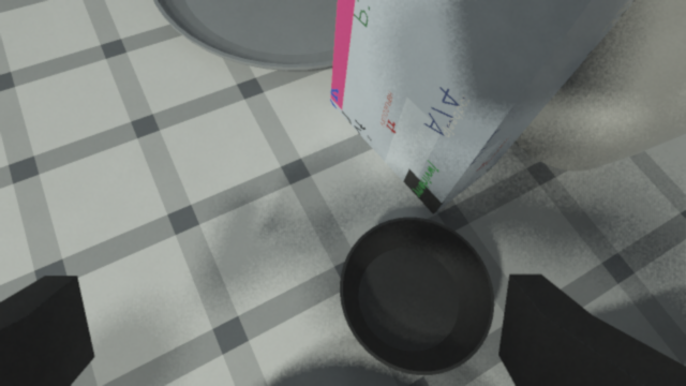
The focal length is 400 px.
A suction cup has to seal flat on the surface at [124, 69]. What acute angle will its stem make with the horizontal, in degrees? 90
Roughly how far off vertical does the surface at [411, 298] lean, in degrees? 90
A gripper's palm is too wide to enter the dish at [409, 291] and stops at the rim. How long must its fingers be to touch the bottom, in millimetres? 13
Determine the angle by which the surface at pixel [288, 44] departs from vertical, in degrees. 90
